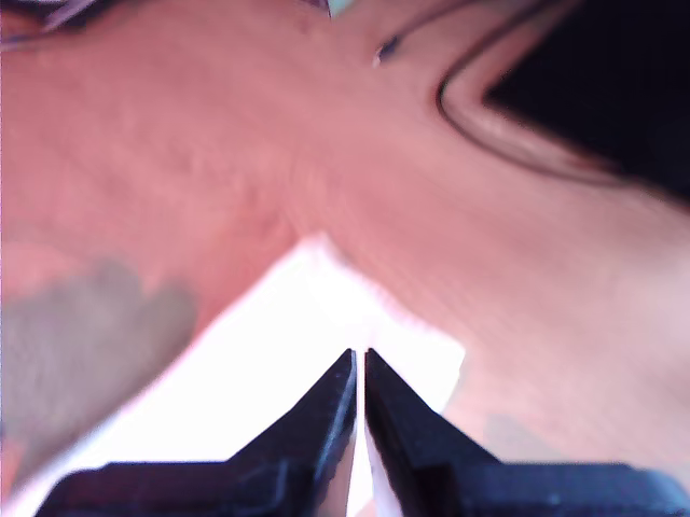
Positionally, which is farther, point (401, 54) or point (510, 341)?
point (401, 54)

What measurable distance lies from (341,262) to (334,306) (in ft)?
0.10

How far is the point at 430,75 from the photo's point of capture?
366 millimetres

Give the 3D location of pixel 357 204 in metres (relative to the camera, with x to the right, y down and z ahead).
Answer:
(0.003, -0.037, 0.317)

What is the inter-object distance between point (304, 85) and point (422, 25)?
0.359 ft

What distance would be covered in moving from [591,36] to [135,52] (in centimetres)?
36.8

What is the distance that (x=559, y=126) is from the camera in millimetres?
318

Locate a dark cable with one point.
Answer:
(465, 130)

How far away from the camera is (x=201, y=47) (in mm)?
417

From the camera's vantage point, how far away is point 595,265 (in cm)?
27.4

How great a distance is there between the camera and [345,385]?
0.10 metres

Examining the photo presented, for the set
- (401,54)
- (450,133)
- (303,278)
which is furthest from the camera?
(401,54)

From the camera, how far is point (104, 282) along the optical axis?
0.31 meters

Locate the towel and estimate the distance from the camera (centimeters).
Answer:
(271, 367), 26.9 centimeters

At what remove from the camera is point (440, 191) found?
313 mm

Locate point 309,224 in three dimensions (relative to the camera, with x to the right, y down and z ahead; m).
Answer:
(-0.027, -0.024, 0.314)

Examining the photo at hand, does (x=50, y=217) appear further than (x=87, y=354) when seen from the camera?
Yes

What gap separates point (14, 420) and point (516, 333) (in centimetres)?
28.2

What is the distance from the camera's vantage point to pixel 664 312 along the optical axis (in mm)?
255
